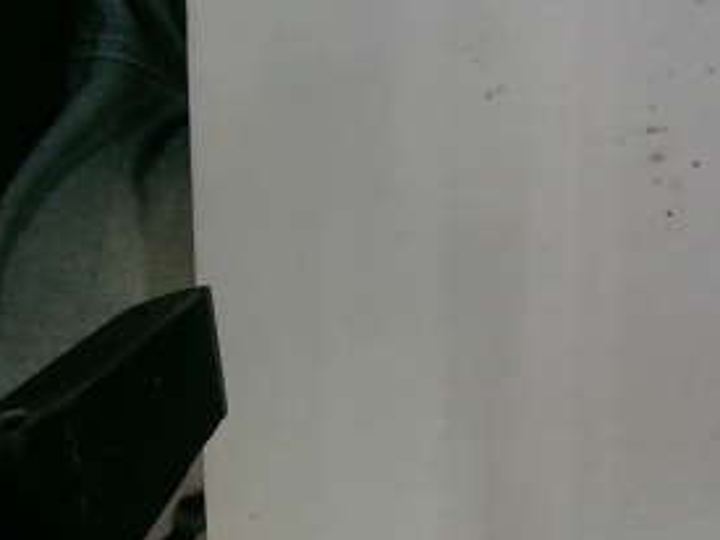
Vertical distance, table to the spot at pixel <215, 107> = 0 mm
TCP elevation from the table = 109 mm
